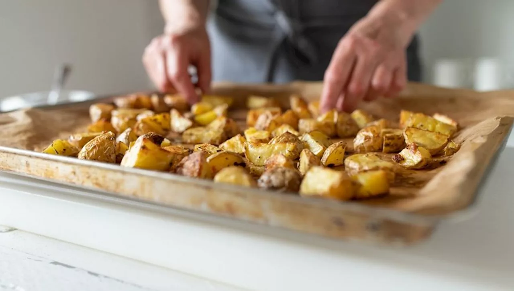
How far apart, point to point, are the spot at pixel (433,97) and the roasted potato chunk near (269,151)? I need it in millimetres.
249 millimetres

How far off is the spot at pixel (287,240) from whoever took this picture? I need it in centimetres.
48.7 centimetres

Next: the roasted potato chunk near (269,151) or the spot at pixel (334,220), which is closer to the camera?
The spot at pixel (334,220)

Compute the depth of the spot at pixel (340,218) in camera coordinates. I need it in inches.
17.5 inches

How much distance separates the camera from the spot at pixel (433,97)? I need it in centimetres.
76.5 centimetres

